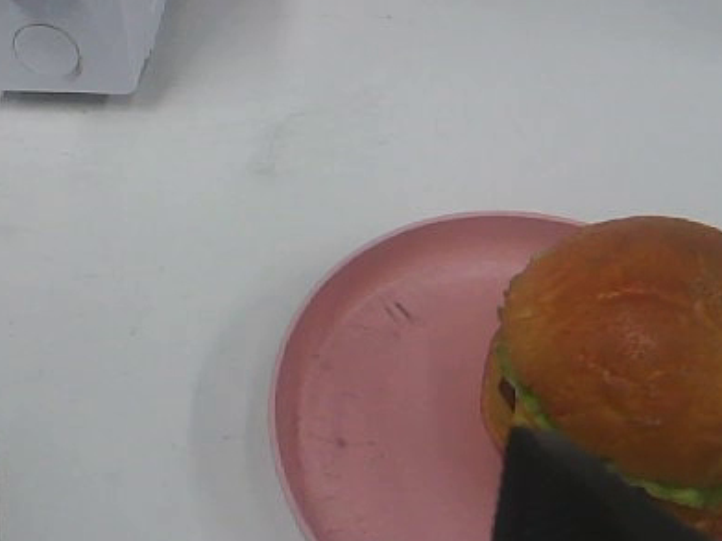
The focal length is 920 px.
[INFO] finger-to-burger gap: 22.3 cm
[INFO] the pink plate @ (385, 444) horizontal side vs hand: Right
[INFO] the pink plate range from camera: 38.9 cm
